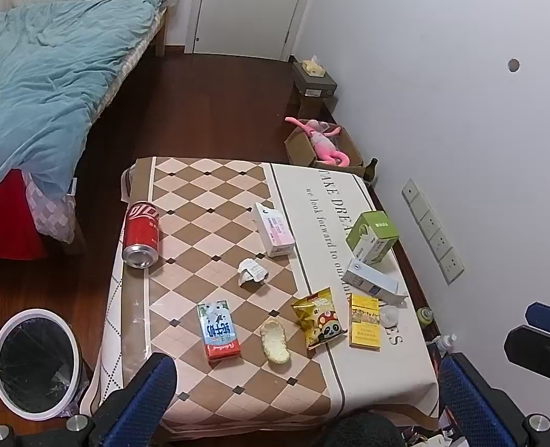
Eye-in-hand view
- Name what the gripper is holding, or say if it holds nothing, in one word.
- Nothing
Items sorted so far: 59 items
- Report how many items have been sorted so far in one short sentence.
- 59 items have been sorted so far.
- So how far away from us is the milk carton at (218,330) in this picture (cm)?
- 44.6 cm
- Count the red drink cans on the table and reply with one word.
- One
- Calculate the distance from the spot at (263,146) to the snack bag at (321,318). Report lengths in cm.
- 127.5 cm
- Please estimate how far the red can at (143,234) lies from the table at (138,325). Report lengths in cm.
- 14.8 cm
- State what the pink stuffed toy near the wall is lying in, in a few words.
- An open cardboard box
